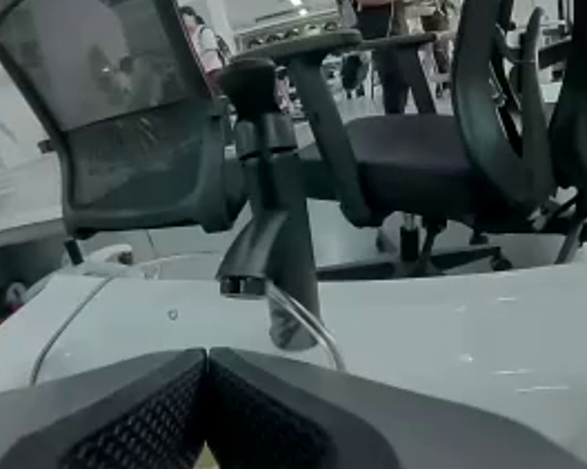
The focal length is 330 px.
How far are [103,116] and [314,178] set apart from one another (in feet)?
1.612

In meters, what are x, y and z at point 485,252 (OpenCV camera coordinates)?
(0.609, 0.067, 1.044)

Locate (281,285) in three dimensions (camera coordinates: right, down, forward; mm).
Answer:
(-8, 38, 249)

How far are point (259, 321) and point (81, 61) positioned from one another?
624 millimetres

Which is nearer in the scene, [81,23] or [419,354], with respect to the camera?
[419,354]

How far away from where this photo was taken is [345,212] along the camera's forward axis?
24.16 inches

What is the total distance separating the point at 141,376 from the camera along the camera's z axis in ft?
0.272

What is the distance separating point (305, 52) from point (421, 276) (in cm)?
59.5

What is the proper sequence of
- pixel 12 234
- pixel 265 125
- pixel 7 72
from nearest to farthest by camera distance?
pixel 265 125 → pixel 7 72 → pixel 12 234

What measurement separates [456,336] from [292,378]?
0.216 m

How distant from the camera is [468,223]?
1.910ft

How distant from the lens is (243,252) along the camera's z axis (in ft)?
0.577

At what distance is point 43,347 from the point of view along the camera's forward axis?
291mm

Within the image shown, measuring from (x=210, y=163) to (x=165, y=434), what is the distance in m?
0.635

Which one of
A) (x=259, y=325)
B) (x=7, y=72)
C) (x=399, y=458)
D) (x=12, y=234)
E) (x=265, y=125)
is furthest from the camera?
(x=12, y=234)

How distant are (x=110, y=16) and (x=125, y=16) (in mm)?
31

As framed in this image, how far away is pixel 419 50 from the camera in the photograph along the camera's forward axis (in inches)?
35.42

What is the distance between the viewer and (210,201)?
2.213ft

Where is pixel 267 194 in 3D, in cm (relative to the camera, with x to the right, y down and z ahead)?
(-1.7, -2.7, 22.6)

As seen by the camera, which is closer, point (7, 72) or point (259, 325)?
point (259, 325)

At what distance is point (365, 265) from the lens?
3.118 ft

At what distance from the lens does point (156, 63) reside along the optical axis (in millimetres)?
554

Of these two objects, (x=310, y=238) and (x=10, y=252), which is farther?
(x=10, y=252)
